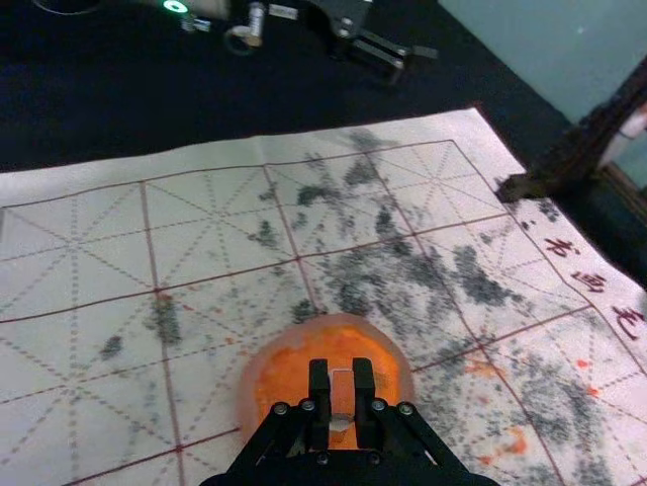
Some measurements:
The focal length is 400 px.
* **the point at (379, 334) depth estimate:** 24.5 centimetres.
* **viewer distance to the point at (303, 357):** 23.4 centimetres.
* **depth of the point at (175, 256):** 27.9 centimetres.
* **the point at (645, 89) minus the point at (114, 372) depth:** 3.9 centimetres.
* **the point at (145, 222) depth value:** 29.3 centimetres.
